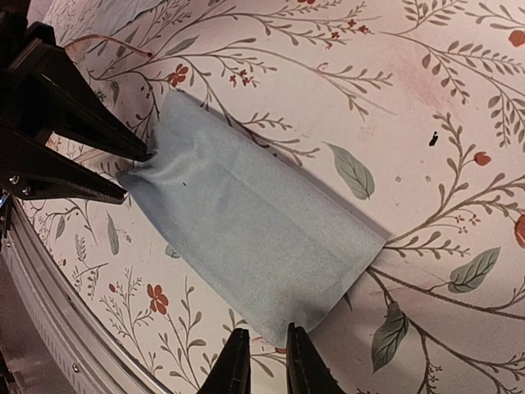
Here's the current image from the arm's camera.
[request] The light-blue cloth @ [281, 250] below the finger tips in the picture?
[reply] No.
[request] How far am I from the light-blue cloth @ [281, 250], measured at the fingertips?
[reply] About 36 mm.
